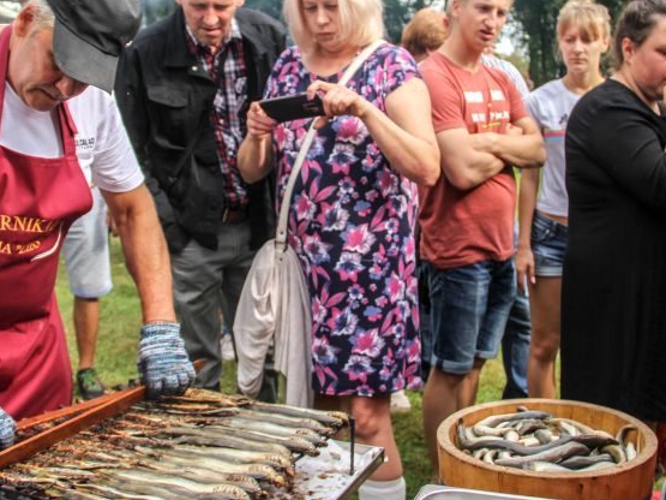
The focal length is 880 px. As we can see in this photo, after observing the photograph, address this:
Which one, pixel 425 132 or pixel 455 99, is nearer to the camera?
pixel 425 132

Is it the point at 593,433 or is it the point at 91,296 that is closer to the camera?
the point at 593,433

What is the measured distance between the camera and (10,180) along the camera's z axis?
6.60 feet

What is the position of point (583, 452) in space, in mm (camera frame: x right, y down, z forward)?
(659, 531, 2375)

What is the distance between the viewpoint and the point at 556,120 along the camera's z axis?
449 centimetres

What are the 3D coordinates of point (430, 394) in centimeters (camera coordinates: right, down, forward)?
(41, 61, 375)

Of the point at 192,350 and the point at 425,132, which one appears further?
the point at 192,350

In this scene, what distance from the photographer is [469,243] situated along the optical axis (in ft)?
12.0

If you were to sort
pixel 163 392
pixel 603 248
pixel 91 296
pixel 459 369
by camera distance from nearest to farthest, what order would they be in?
pixel 163 392, pixel 603 248, pixel 459 369, pixel 91 296

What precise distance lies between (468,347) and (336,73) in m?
1.30

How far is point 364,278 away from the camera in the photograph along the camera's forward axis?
9.68ft

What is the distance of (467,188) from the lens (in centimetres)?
367

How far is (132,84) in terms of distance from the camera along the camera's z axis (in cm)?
377

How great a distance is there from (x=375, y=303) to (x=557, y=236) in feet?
5.64

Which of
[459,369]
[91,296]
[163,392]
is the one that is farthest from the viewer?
[91,296]

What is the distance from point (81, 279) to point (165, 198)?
133cm

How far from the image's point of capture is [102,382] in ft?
17.7

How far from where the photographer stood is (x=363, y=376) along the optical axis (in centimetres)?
296

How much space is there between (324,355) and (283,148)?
2.40 feet

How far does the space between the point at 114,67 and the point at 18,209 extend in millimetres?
415

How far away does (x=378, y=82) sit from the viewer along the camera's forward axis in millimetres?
2988

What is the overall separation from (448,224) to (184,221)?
3.64 feet

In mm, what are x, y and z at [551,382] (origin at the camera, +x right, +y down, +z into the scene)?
(1024, 621, 4220)
